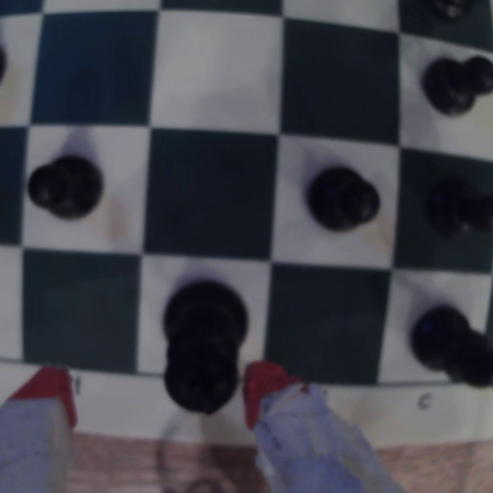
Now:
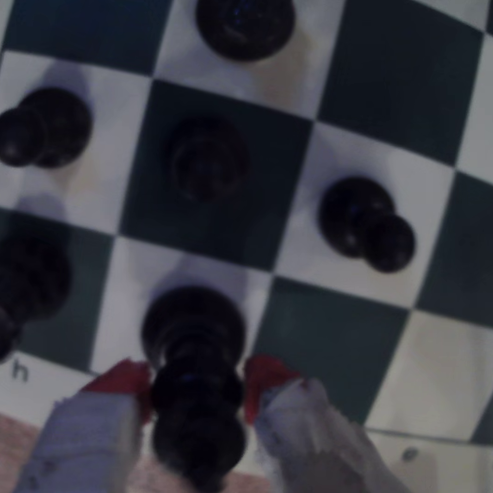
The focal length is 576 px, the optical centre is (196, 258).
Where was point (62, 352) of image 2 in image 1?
out of view
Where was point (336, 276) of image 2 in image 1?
[68, 240]
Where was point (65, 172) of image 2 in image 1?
out of view
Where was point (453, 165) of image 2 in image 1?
[144, 127]
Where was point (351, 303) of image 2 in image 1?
[86, 260]
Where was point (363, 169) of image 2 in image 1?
[68, 152]
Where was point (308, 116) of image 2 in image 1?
[22, 126]
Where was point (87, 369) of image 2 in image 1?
out of view
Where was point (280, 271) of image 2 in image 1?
[26, 245]
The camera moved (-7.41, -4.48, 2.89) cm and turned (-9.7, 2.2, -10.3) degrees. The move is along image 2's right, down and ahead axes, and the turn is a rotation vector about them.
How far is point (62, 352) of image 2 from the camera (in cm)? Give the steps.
In image 1: out of view, so can't triangulate
Estimated depth ≈ 14.3 cm
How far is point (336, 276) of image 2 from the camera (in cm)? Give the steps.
In image 1: (68, 240)
Lens distortion: small
Without the rotation = (68, 240) rotated by (9.7, -2.2, 10.3) degrees = (56, 115)
Disparity in x = 56 − 336 = -280 px
Pixels from centre = 56 − 196 = -140 px
Depth = (focal length × move right − pixels from centre × move ahead) / disparity = (576 × (-7.41) − (-140) × 2.89) / (-280) = (-4268.16 − (-404.6)) / (-280) = -3863.56 / (-280) = 13.8 cm
